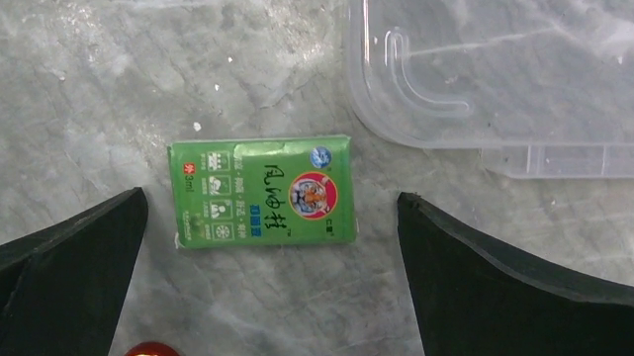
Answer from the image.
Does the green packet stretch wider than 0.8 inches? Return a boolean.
True

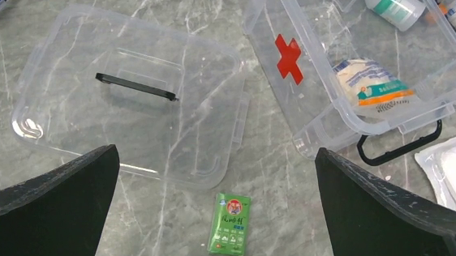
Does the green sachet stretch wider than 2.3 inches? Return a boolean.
False

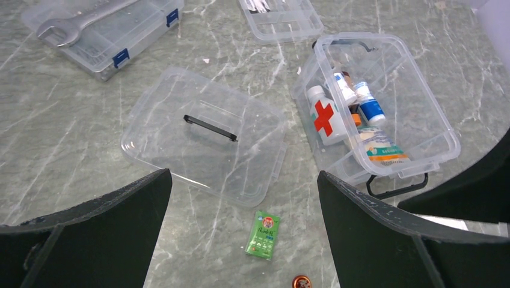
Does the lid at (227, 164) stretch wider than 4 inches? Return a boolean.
True

